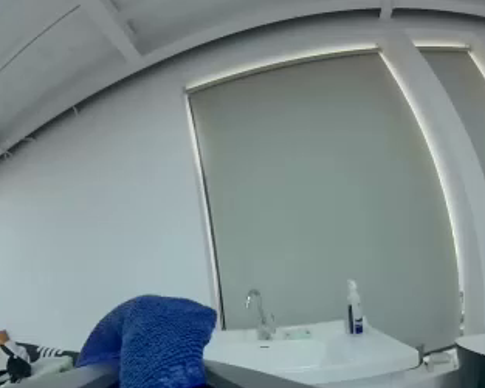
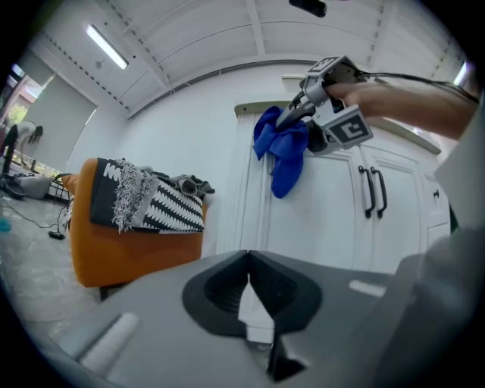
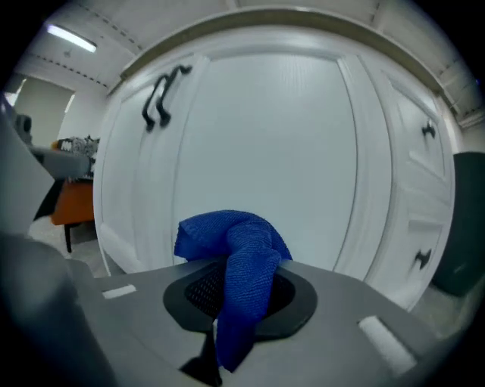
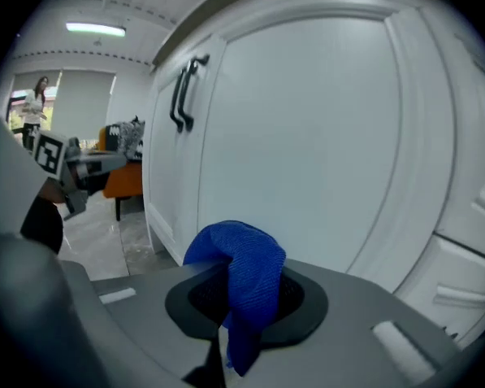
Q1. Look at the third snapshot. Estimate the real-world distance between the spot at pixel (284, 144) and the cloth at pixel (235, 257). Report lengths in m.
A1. 0.10 m.

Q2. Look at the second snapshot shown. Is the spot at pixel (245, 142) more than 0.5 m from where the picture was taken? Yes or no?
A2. No.

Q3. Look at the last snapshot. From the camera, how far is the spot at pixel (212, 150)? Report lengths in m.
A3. 0.14 m.

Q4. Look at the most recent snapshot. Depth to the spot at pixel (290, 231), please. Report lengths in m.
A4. 0.09 m.

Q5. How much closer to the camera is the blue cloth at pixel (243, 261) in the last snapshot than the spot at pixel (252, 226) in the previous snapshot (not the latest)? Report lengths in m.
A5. 0.02 m.

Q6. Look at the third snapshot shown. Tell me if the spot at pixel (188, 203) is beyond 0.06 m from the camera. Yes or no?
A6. Yes.

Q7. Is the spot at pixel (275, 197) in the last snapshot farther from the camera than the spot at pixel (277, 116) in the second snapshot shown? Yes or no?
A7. No.

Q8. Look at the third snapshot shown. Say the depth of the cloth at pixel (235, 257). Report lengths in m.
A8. 0.08 m.

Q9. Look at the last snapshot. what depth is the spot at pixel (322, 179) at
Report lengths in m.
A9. 0.07 m.

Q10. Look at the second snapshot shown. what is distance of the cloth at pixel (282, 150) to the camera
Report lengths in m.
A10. 0.20 m.

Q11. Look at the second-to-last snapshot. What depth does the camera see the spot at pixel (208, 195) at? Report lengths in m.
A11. 0.11 m.

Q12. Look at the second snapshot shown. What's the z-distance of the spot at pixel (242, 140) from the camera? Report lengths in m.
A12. 0.28 m.

